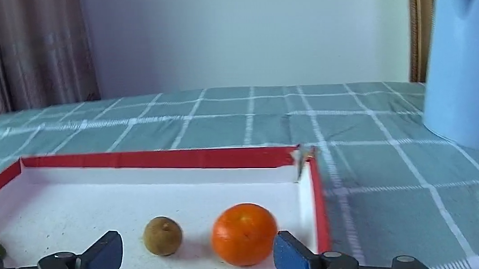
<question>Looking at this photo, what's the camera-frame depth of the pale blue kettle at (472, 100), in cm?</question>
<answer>30.0 centimeters</answer>
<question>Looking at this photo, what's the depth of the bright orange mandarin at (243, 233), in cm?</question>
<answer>20.6 centimeters</answer>
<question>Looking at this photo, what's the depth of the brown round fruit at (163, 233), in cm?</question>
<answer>22.8 centimeters</answer>
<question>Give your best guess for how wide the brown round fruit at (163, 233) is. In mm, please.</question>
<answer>28 millimeters</answer>
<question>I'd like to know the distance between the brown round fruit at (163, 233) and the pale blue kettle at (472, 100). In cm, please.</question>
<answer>38.0 centimeters</answer>
